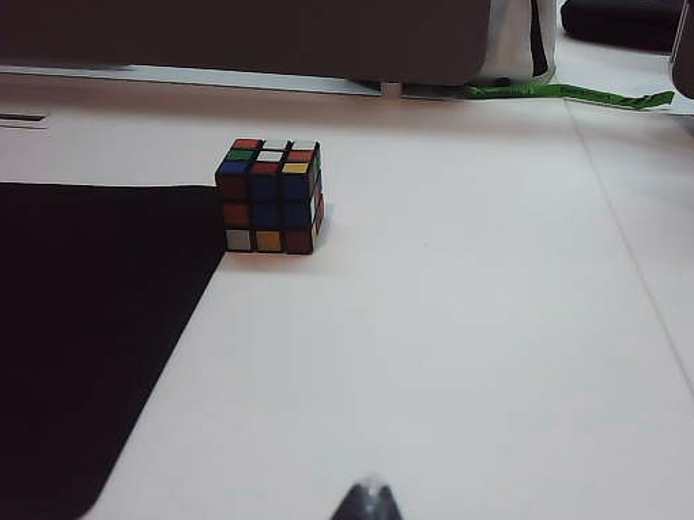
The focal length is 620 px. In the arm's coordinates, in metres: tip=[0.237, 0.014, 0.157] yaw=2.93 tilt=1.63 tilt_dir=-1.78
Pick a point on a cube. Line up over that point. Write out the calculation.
Cube: at (270, 198)
Spot straight below the gripper: below the picture
Gap right in the picture ≈ -0.095 m
Gap up in the picture ≈ 0.290 m
Picture right, in the arm's axes = (cos(yaw), sin(yaw)) = (cos(2.93), sin(2.93)) = (-0.978, 0.210)
Picture up, in the arm's axes = (-sin(yaw), cos(yaw)) = (-0.210, -0.978)
Move = gap right * picture right + gap up * picture up = -0.095 * (-0.978, 0.210) + 0.290 * (-0.210, -0.978) = (0.032, -0.304) m
Target = tip + move = (0.237, 0.014) + (0.032, -0.304) = (0.269, -0.290) m
Distance to move = sqrt(0.032^2 + (-0.304)^2) = 0.306 m
Lined up before moving (within 0.02 m)? 0.306 >= 0.02, so no
